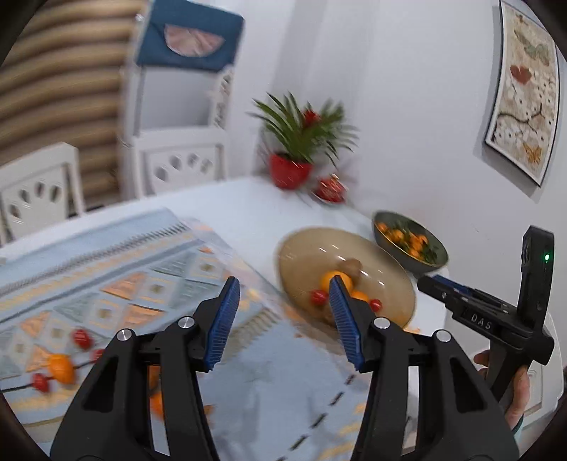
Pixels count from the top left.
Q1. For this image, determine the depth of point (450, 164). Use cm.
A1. 52.1 cm.

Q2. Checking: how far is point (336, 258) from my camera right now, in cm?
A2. 46.4 cm.

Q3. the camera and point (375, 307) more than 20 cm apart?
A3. Yes.

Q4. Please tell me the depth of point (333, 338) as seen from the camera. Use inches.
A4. 12.1 in.

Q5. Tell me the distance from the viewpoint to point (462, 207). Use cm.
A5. 52.7 cm.

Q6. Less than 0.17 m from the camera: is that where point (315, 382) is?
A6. No.

